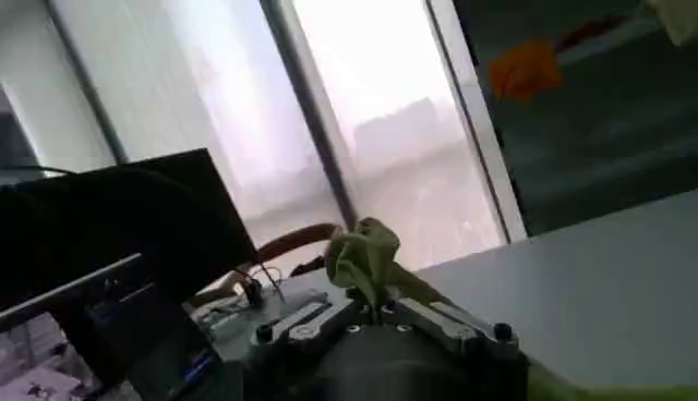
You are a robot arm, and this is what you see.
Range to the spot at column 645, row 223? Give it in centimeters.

53.1 cm

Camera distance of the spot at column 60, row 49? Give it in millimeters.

2152 mm

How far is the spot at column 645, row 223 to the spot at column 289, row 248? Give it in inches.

63.6 in

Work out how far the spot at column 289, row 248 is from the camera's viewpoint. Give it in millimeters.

1938 mm

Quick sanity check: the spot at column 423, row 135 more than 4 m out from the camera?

no

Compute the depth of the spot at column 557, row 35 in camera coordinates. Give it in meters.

1.376 m

